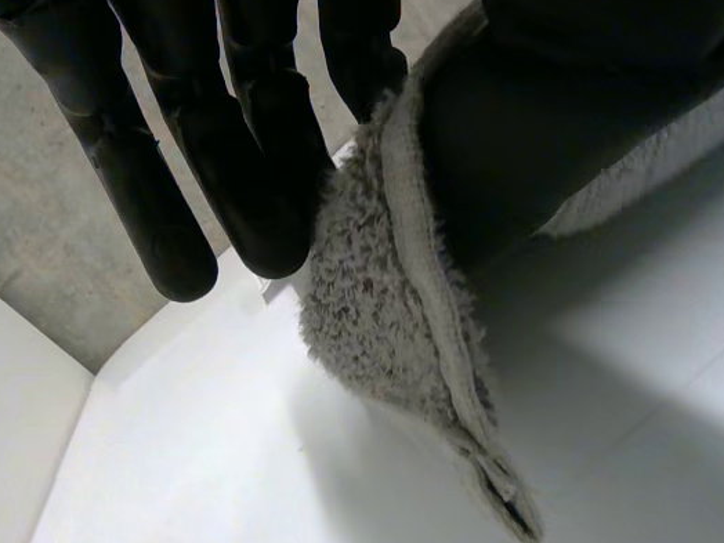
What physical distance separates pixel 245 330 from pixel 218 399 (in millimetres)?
68

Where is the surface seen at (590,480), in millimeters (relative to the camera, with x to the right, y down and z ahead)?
(54, 50, 130)

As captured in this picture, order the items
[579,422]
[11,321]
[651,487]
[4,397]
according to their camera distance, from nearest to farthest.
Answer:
[651,487]
[579,422]
[4,397]
[11,321]

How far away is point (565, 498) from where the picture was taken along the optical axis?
131 mm

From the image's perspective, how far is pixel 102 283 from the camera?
0.605 metres

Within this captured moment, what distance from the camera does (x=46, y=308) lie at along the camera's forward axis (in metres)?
0.594

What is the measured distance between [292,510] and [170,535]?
0.082 meters

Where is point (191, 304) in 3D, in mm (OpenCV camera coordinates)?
(-173, 34, 540)

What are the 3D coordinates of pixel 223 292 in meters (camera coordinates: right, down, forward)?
(-0.128, 0.019, 0.495)

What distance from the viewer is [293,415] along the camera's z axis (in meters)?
0.246

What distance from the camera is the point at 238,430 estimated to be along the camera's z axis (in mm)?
271

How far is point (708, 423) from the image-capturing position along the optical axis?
0.397ft

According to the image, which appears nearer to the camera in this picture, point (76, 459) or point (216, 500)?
point (216, 500)

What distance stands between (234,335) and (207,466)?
0.132 metres

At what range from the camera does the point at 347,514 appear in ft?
0.576

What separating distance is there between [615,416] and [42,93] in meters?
0.604

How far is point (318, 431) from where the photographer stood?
0.223 metres

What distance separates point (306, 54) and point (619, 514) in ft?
1.911

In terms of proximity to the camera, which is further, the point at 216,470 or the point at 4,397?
the point at 4,397

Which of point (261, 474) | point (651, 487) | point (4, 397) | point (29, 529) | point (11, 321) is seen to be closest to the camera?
point (651, 487)

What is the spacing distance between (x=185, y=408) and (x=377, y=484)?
20.5cm

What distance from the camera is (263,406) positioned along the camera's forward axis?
27.3cm

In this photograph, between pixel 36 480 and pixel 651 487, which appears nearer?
pixel 651 487
